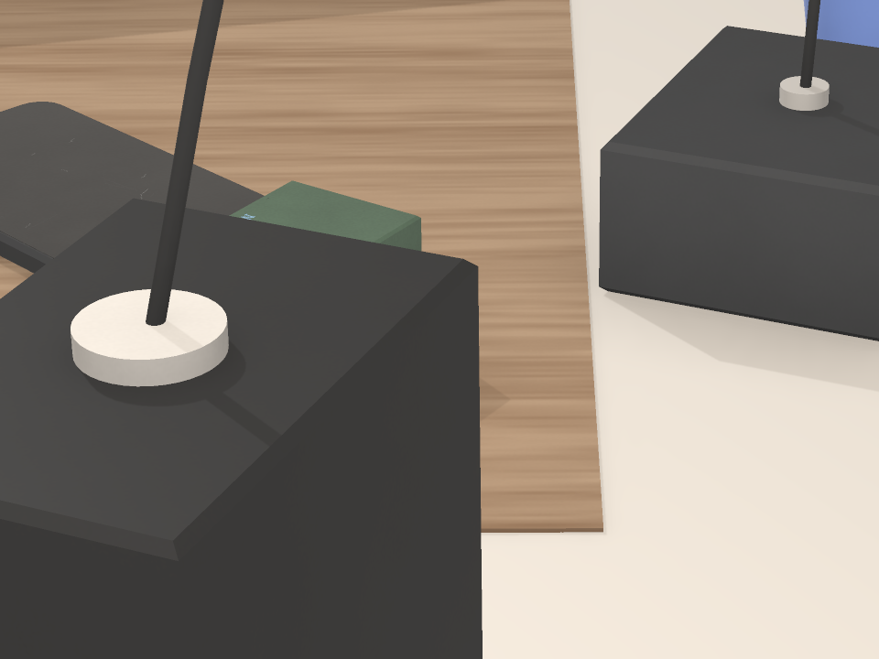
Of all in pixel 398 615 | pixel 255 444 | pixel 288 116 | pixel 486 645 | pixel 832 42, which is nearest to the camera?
pixel 255 444

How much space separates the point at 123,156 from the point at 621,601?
28.3 centimetres

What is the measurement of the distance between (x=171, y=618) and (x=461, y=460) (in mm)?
105

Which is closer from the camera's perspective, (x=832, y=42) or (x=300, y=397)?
(x=300, y=397)

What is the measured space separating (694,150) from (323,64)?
21.8 centimetres

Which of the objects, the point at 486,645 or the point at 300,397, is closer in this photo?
the point at 300,397

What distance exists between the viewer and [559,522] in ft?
2.31

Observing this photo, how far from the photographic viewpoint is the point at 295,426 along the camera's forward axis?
18.22 inches

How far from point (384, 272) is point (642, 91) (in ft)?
1.49

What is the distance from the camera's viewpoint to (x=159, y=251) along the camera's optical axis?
480mm

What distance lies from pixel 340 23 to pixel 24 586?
1.921 feet

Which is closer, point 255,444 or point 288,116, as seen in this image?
point 255,444

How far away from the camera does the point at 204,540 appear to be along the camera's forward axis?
436mm

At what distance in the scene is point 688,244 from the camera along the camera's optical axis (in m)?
0.80

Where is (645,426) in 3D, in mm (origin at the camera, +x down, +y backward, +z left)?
(25, -749, -54)

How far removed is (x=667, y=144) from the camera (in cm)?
79.7

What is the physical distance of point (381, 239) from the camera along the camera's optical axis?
76.4 cm

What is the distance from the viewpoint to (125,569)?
43.5 cm

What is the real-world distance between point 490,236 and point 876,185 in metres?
0.13

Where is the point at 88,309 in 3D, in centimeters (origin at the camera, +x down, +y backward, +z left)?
(-0.3, -49.0, 6.0)

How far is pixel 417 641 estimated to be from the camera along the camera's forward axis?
52.4 centimetres

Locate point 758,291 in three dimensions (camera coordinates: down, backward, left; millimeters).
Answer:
(-11, -797, -89)

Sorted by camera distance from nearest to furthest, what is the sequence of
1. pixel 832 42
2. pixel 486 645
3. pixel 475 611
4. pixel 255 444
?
pixel 255 444 < pixel 475 611 < pixel 486 645 < pixel 832 42
